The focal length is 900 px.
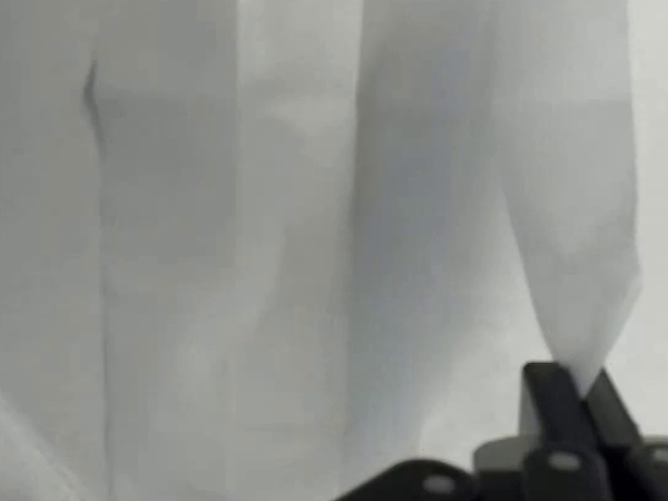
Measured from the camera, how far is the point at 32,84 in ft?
0.595

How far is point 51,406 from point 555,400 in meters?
0.116

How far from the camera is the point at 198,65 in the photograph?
7.24 inches

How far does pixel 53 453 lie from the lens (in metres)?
0.208

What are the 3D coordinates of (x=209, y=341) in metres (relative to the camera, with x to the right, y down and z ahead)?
(-0.028, 0.021, 0.203)

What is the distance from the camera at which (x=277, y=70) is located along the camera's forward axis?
18.6cm

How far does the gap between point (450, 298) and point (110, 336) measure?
3.02 inches

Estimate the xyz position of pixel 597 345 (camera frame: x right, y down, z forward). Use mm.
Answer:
(48, 17, 159)

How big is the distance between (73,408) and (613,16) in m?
0.145

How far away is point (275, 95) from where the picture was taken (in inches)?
7.39

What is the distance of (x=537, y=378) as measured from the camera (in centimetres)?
15.5

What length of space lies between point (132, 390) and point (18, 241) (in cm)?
4.1

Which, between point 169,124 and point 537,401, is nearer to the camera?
point 537,401

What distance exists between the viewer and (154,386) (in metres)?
0.205

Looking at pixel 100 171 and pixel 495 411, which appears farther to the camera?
pixel 495 411

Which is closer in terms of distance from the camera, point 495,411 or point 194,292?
point 194,292

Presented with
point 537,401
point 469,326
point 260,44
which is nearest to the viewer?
point 537,401

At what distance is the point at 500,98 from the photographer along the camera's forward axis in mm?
192

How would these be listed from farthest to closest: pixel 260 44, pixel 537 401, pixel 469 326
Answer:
1. pixel 469 326
2. pixel 260 44
3. pixel 537 401

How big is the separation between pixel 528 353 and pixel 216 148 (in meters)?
0.089

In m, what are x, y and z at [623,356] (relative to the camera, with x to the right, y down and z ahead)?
(0.073, 0.027, 0.219)

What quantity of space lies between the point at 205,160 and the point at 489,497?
98 mm

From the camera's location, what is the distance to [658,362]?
0.725 feet
